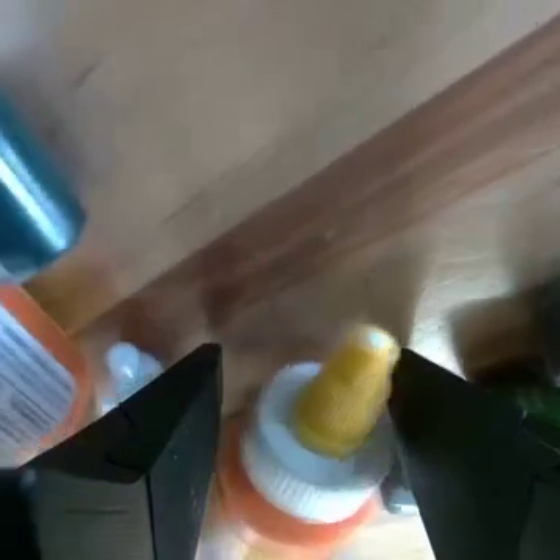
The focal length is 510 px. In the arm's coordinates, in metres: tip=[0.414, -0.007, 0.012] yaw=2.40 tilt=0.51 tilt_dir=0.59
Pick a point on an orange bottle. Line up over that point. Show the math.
Orange bottle: pixel (304, 444)
Spot straight below the gripper: (314, 372)
Offset right in the picture ≈ 0.000 m
Offset up in the picture ≈ 0.003 m
Picture right, in the arm's axes = (cos(yaw), sin(yaw)) = (cos(2.40), sin(2.40)) = (-0.737, 0.675)
Picture up, in the arm's axes = (-sin(yaw), cos(yaw)) = (-0.675, -0.737)
Move = offset right × picture right + offset up × picture up = 0.000 × (-0.737, 0.675) + 0.003 × (-0.675, -0.737) = (-0.002, -0.002) m
New position = tip + move = (0.414, -0.007) + (-0.002, -0.002) = (0.412, -0.009) m
Length of the move = √((-0.002)² + (-0.002)²) = 0.003 m
Lined up before moving (within 0.02 m)? 0.003 < 0.02, so yes
